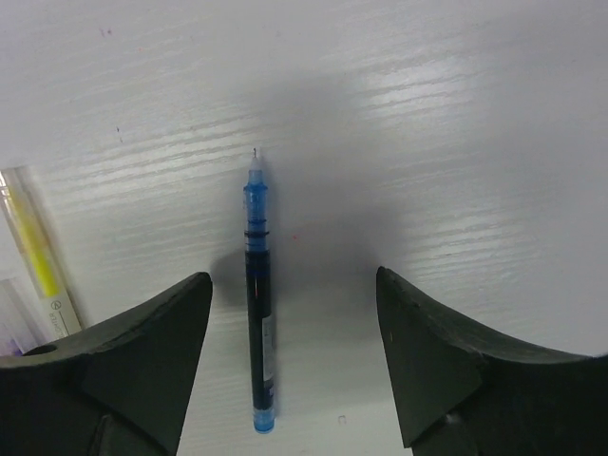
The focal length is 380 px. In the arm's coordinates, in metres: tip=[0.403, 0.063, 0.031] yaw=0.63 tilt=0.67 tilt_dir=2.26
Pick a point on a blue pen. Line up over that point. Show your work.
Blue pen: at (256, 313)
Spot straight below the gripper: (293, 275)
Offset right in the image ≈ -0.015 m
Offset up in the image ≈ -0.015 m
Image right, in the arm's axes = (cos(yaw), sin(yaw)) = (cos(0.63), sin(0.63)) = (0.808, 0.589)
Image up, in the arm's axes = (-sin(yaw), cos(yaw)) = (-0.589, 0.808)
Move = offset right × image right + offset up × image up = -0.015 × (0.808, 0.589) + (-0.015) × (-0.589, 0.808) = (-0.003, -0.021) m
Goal = tip + move = (0.403, 0.063) + (-0.003, -0.021) = (0.400, 0.042) m
Distance to move = √((-0.003)² + (-0.021)²) = 0.021 m
Lined up before moving (within 0.02 m)? 0.021 ≥ 0.02, so no
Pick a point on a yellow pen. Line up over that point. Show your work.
Yellow pen: at (33, 247)
Spot straight below the gripper: (293, 275)
Offset right in the image ≈ -0.107 m
Offset up in the image ≈ 0.013 m
Image right, in the arm's axes = (cos(yaw), sin(yaw)) = (cos(0.63), sin(0.63)) = (0.808, 0.589)
Image up, in the arm's axes = (-sin(yaw), cos(yaw)) = (-0.589, 0.808)
Move = offset right × image right + offset up × image up = -0.107 × (0.808, 0.589) + 0.013 × (-0.589, 0.808) = (-0.094, -0.053) m
Goal = tip + move = (0.403, 0.063) + (-0.094, -0.053) = (0.309, 0.010) m
Distance to move = √((-0.094)² + (-0.053)²) = 0.108 m
Lined up before moving (within 0.02 m)? 0.108 ≥ 0.02, so no
